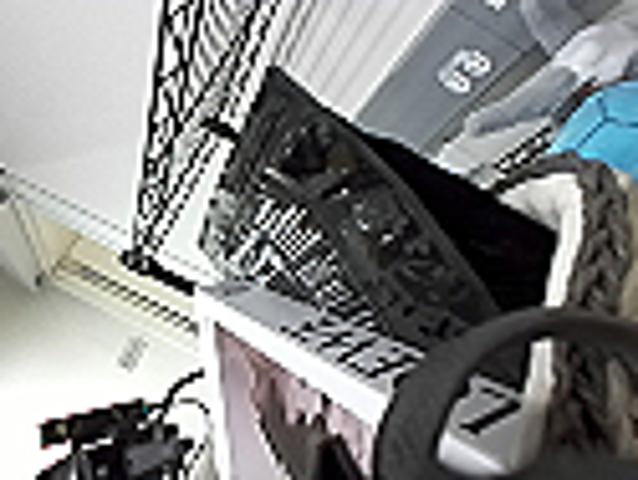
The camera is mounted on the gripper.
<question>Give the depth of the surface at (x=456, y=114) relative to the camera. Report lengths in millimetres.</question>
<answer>642mm.</answer>
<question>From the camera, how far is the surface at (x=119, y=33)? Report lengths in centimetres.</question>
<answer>80.7cm.</answer>
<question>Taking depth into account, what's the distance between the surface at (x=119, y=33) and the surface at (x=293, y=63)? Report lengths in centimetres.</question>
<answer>35.9cm.</answer>
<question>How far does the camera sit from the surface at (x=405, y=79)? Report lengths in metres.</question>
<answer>0.622m.</answer>
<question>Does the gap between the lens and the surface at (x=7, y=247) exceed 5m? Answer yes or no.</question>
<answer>No.</answer>
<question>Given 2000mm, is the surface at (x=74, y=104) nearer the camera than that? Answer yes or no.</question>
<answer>Yes.</answer>
